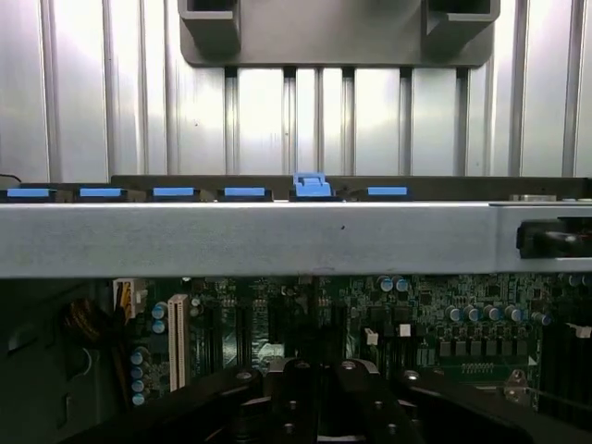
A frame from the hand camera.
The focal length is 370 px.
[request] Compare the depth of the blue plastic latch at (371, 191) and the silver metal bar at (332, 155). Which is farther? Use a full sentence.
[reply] In this photo, of the blue plastic latch at (371, 191) and the silver metal bar at (332, 155), the more distant one is the silver metal bar.
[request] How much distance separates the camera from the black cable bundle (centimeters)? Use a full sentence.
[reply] The range from the camera to the black cable bundle is 16.7 cm.
